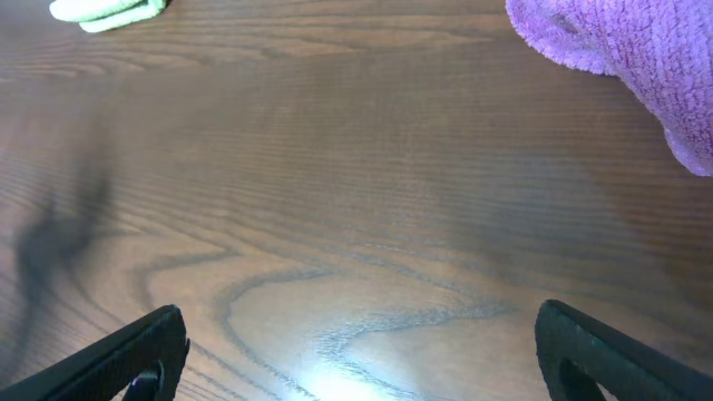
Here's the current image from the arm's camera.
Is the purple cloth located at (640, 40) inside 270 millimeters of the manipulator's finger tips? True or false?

True

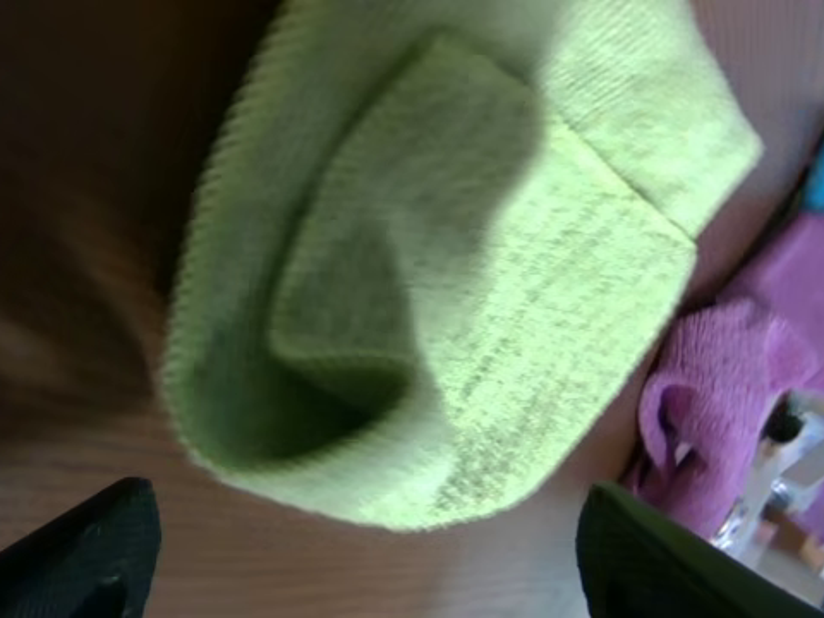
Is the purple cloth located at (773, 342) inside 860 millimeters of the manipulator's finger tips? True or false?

True

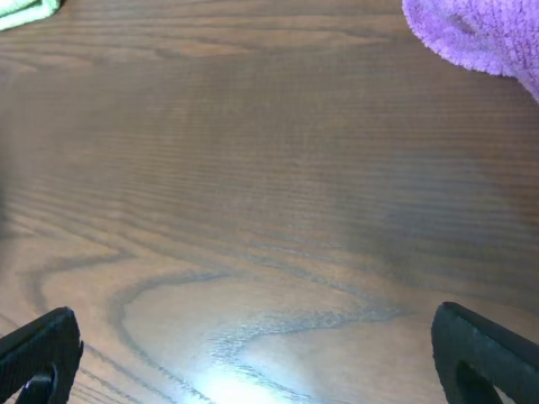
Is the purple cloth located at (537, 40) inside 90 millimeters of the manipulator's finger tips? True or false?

False

